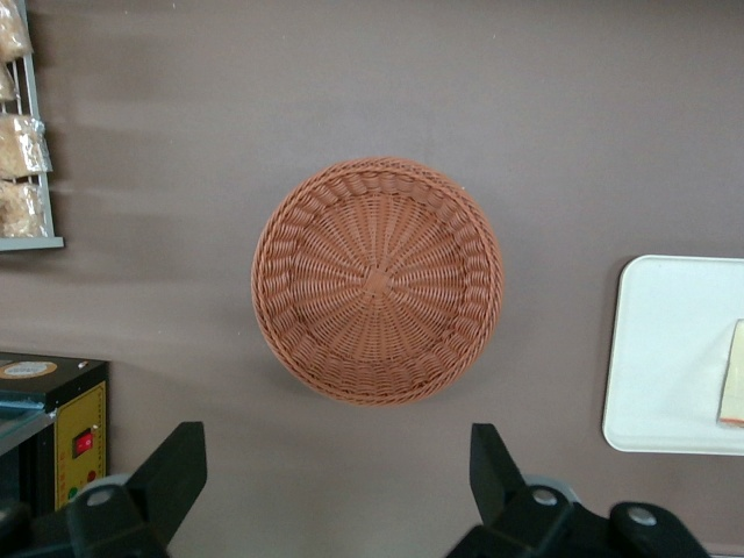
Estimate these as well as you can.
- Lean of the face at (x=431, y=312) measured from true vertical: 88°
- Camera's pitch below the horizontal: 83°
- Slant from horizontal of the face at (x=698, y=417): 0°
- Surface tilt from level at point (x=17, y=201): 14°
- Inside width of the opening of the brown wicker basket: 27.4 cm
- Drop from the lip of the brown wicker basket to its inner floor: 4.7 cm
